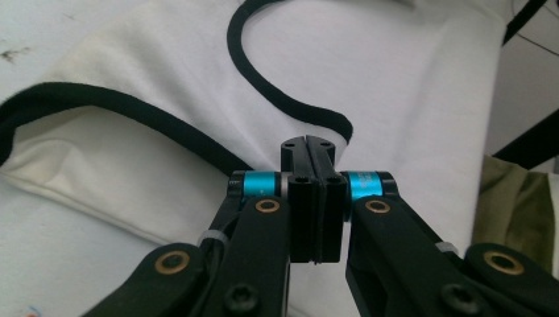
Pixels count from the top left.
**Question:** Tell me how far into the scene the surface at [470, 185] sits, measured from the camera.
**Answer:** 174 millimeters

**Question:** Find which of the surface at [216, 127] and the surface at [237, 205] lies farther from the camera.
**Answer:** the surface at [216, 127]

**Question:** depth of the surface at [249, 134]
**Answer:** 159 millimeters

